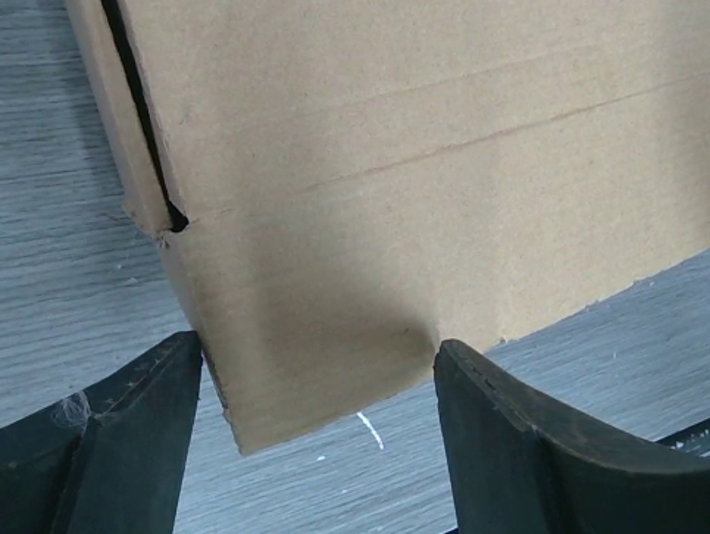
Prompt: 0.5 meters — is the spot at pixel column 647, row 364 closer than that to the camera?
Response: Yes.

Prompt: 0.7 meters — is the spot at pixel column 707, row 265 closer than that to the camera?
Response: Yes.

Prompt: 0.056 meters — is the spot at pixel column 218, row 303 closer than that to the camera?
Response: No.

